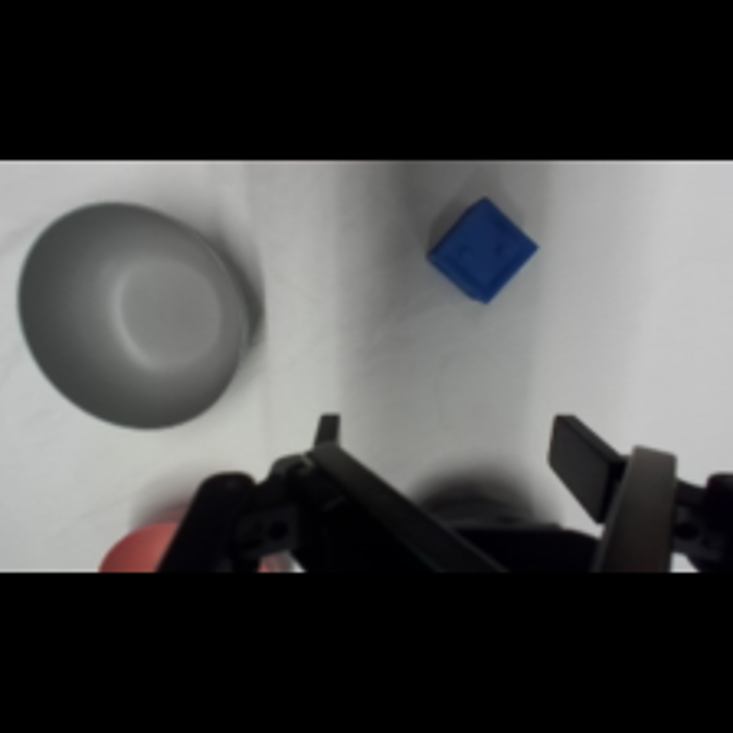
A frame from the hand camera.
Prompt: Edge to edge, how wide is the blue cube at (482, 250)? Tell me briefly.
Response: Around 2.3 inches, I'd say.

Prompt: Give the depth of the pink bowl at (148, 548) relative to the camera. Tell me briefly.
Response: Roughly 15.7 inches from the viewpoint.

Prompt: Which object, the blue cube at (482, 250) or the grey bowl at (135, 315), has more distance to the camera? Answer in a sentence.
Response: The farther one is the grey bowl.

